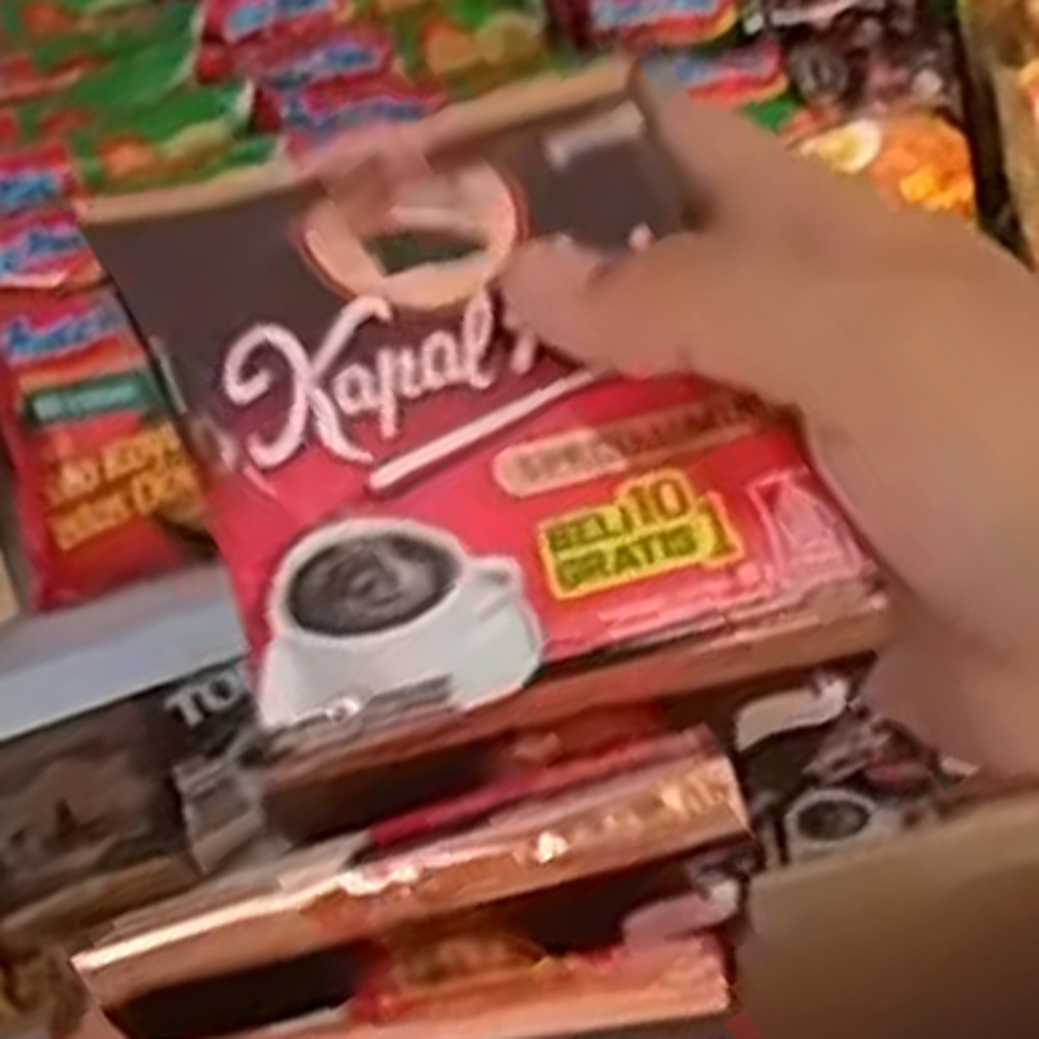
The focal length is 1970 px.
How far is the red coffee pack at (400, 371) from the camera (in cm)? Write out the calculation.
Edge pixels: (256, 721), (857, 537)
True span ≈ 8.9 cm
Apparent span = √((857 - 256)² + (721 - 537)²) = 629 px
Depth = focal length · true span / apparent span = 1970 · 8.9 / 629 = 27.9 cm
